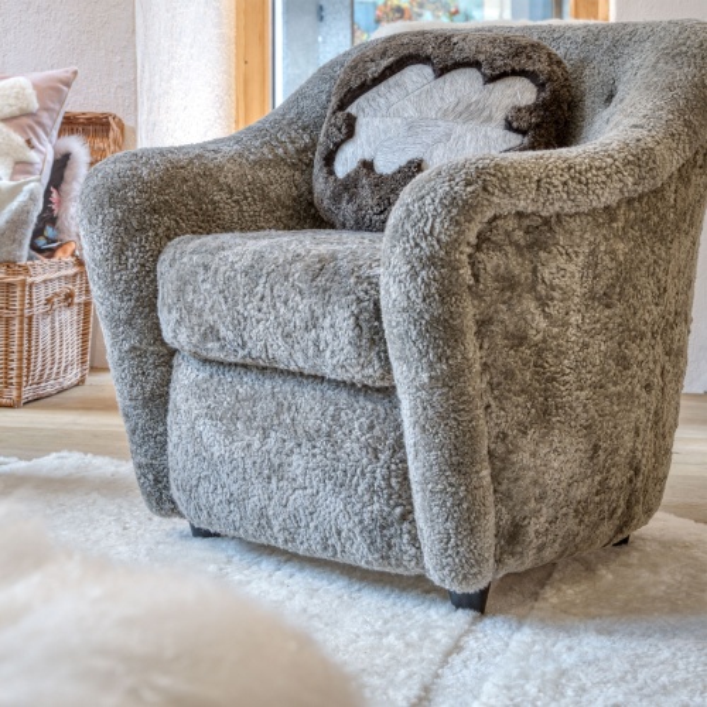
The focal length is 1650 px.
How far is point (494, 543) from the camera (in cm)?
262.0
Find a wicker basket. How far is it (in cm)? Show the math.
Pixel: (96, 132)
Endpoints: (64, 118), (122, 144)
Span in pixels = √((122 − 64)² + (144 − 118)²) = 64 px
Real span ≈ 18.6 cm
Depth = focal length × real span / span in pixels = 1650 × 18.6 / 64 = 479.5 cm
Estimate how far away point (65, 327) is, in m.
4.580
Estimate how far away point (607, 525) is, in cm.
280.9
